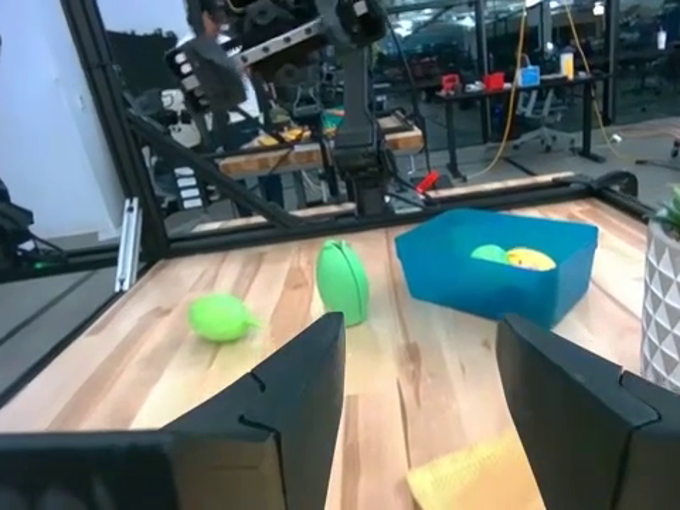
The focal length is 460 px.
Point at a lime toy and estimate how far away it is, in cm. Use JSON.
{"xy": [223, 320], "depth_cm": 46.4}
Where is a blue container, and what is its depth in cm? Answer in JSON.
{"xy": [490, 289], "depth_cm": 43.3}
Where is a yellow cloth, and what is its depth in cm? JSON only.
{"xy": [480, 479], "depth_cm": 27.6}
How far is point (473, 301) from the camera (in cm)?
45.6
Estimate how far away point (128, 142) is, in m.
0.691
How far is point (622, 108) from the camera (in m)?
4.612
